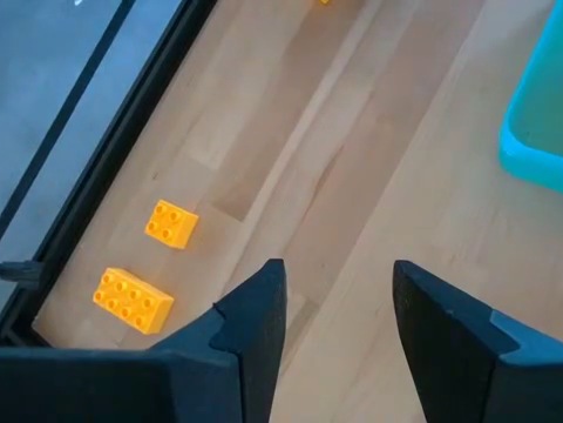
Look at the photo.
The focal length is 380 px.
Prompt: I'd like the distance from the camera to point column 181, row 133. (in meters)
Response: About 0.372 m from the camera.

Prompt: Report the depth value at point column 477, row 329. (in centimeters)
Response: Approximately 6.4 cm.

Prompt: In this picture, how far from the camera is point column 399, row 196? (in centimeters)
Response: It's about 29.0 cm away.

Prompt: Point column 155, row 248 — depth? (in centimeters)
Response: Around 35.3 cm.

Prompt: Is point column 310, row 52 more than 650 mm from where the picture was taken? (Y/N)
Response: N

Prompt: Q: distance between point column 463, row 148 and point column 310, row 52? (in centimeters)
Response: Close to 16.2 cm.

